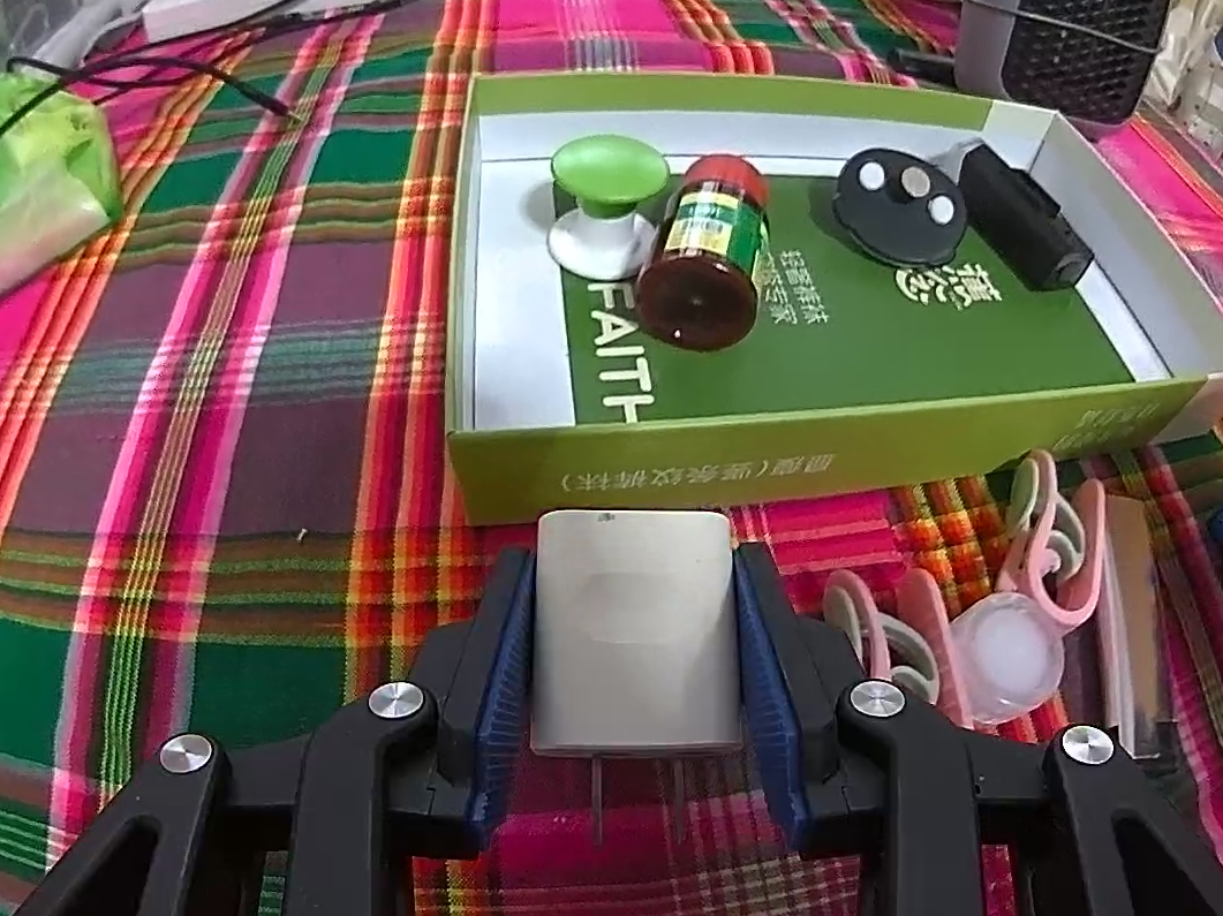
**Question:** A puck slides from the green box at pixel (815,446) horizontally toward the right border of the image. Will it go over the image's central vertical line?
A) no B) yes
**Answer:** A

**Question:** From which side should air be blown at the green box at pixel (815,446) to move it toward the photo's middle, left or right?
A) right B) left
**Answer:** A

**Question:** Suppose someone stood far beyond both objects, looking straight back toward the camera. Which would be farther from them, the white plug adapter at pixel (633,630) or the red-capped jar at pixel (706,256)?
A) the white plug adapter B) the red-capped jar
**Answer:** A

